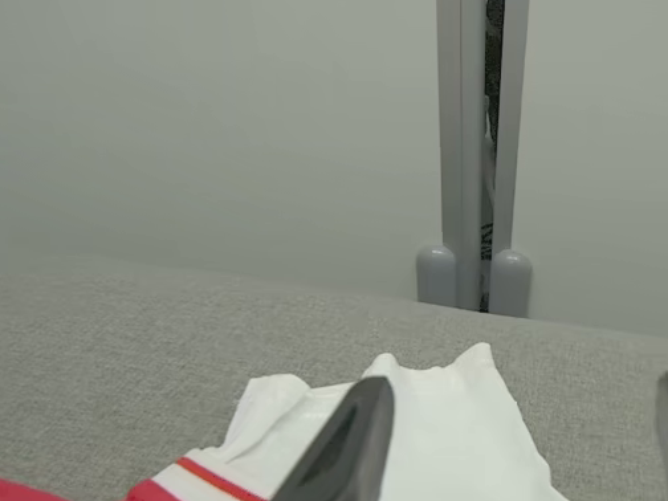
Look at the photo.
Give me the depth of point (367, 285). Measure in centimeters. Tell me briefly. 67.7 centimetres from the camera.
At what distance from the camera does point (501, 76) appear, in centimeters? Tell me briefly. It's 54.0 centimetres away.
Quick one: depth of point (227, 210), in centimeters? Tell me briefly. Around 69.2 centimetres.
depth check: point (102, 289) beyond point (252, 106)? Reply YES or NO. NO
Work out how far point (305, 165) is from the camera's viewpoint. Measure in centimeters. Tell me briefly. About 63.4 centimetres.
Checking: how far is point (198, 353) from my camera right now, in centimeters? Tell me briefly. Approximately 32.3 centimetres.
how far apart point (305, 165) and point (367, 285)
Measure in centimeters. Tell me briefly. About 13.2 centimetres apart.
